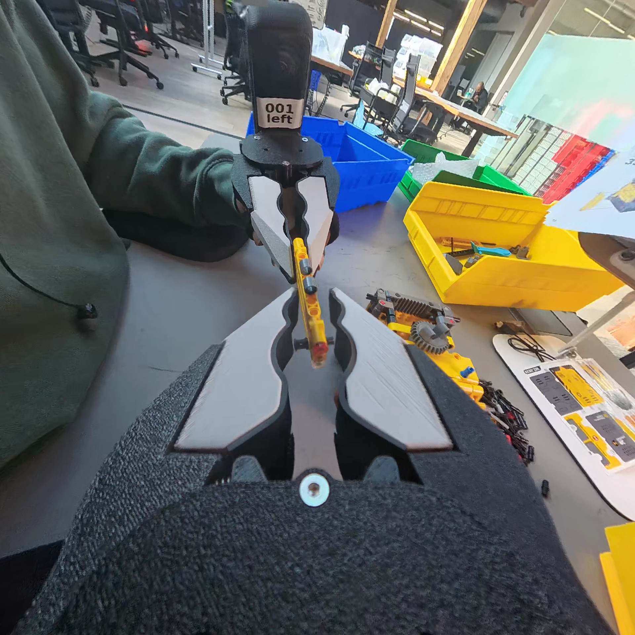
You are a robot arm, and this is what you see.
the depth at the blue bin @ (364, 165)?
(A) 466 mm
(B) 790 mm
A
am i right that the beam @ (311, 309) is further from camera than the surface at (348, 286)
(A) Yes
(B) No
B
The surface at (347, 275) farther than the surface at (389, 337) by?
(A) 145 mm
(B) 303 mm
B
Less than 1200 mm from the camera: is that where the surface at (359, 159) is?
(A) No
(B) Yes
B
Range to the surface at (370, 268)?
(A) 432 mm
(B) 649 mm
A
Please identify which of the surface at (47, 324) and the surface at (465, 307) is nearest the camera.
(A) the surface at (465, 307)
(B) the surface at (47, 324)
B
